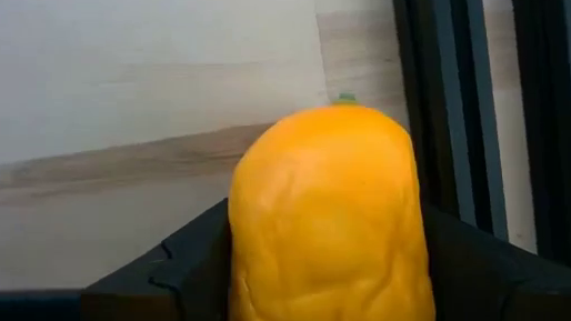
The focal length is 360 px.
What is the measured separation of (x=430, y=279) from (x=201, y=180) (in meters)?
0.071

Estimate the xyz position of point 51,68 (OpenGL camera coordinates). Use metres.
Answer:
(-0.067, 0.026, -0.103)

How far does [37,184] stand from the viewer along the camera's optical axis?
0.104 metres

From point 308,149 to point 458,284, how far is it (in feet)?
0.138

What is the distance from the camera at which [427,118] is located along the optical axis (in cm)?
12.5

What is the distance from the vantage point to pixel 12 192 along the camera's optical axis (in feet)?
0.335

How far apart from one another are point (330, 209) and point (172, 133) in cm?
5.9

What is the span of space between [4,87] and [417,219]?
11.5 centimetres

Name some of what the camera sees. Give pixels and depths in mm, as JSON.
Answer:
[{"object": "orange oval fruit", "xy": [328, 223], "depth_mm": 76}]

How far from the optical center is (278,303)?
7.6cm

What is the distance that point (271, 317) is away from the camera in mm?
76

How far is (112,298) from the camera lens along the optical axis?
1.69 inches

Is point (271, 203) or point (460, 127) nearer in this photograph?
point (271, 203)

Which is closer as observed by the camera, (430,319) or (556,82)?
(430,319)

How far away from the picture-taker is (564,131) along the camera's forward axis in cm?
13.5

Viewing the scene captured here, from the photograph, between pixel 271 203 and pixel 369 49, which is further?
pixel 369 49

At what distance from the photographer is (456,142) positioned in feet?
0.393

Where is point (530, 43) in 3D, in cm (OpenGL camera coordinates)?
(9.6, 4.6, -13.7)
